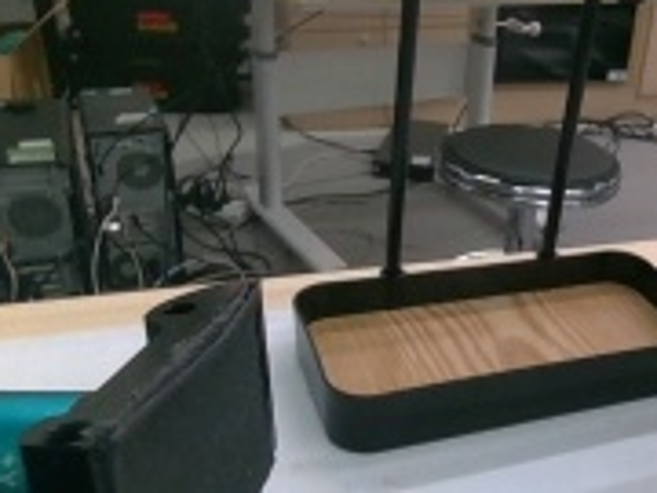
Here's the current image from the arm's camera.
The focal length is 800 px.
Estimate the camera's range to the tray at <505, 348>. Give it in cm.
39.4 cm
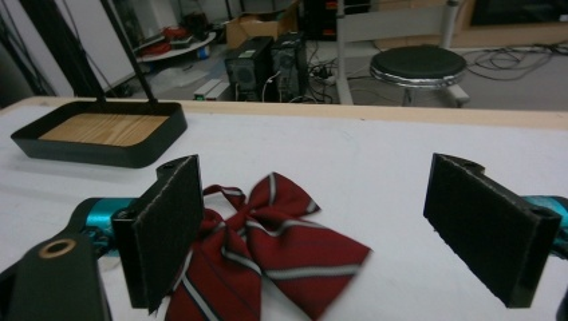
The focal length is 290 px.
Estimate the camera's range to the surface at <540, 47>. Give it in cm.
207.7 cm
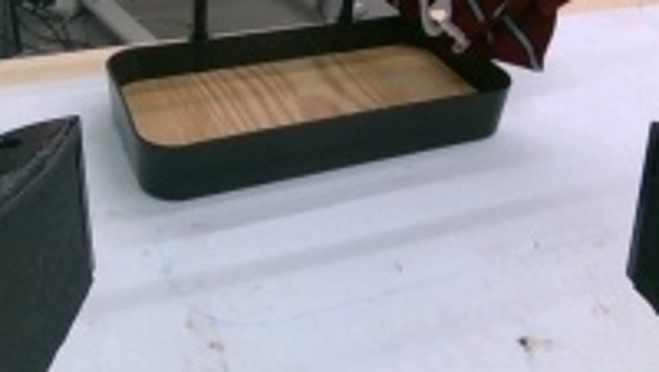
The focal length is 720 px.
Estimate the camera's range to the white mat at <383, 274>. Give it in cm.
30.5 cm
